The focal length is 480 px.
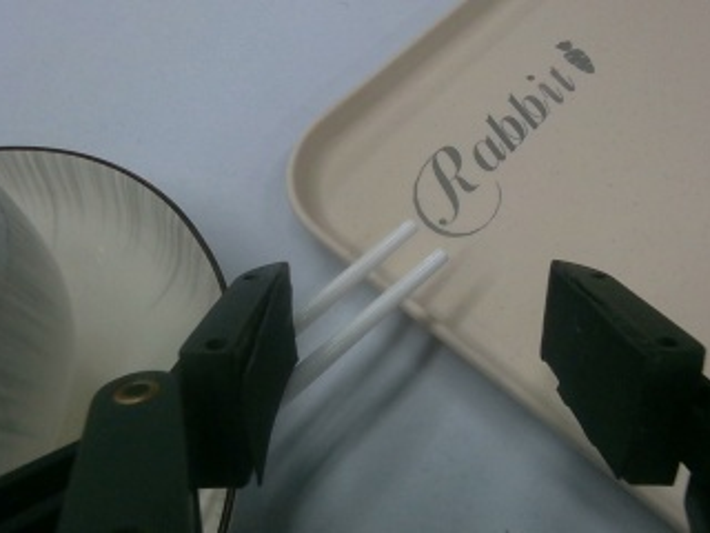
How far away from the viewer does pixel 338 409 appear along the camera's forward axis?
0.13 m

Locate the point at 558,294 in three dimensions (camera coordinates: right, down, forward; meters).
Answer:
(0.039, 0.005, 0.091)

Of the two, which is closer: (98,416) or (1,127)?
(98,416)

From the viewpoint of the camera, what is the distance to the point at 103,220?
0.15 m

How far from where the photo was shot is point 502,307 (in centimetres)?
13.8

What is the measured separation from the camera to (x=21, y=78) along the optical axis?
0.22 m

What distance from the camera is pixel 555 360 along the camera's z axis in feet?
0.30

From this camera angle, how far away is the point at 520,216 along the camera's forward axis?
0.501 ft

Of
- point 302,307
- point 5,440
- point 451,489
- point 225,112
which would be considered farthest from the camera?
point 225,112

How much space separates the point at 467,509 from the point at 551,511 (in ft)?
0.07

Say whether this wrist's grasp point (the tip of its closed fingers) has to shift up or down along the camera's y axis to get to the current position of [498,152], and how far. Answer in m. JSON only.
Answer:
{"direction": "up", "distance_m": 0.047}

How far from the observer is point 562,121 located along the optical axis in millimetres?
169

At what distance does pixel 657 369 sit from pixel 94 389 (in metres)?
0.14

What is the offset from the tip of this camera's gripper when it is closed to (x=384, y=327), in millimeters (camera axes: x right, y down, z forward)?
(-5, 11, 30)

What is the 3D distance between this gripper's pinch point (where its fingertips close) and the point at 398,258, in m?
0.04

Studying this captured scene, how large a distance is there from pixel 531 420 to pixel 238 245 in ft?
0.35

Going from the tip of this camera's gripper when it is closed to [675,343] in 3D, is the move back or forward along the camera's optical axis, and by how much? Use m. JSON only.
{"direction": "back", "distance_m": 0.046}

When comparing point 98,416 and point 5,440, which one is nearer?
point 98,416

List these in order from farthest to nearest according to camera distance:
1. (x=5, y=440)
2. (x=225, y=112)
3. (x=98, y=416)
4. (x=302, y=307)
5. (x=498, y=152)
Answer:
1. (x=225, y=112)
2. (x=498, y=152)
3. (x=302, y=307)
4. (x=5, y=440)
5. (x=98, y=416)

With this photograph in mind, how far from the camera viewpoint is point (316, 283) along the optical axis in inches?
6.03

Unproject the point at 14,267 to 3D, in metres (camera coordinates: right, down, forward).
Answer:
(-0.062, 0.000, 0.090)

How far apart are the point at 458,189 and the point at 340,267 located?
0.155 ft

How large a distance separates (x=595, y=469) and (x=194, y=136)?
0.18 meters

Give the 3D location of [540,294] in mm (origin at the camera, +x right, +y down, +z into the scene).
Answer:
(55, 8, 139)

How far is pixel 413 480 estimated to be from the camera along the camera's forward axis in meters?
0.12

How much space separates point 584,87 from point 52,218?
0.19 m

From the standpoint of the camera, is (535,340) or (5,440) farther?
(535,340)
